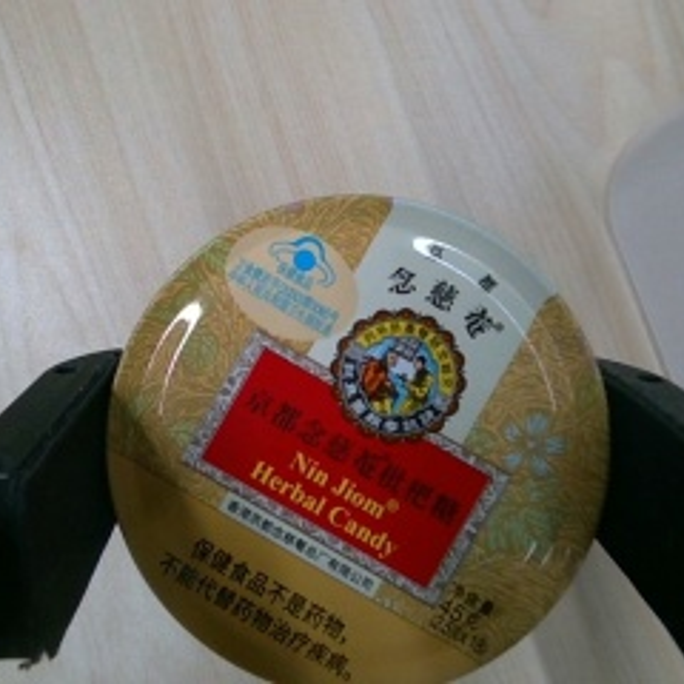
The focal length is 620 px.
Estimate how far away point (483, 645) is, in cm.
7.3
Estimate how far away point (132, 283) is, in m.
0.178
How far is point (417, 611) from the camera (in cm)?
7.3
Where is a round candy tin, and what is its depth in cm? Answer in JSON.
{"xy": [357, 420], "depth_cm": 7.4}
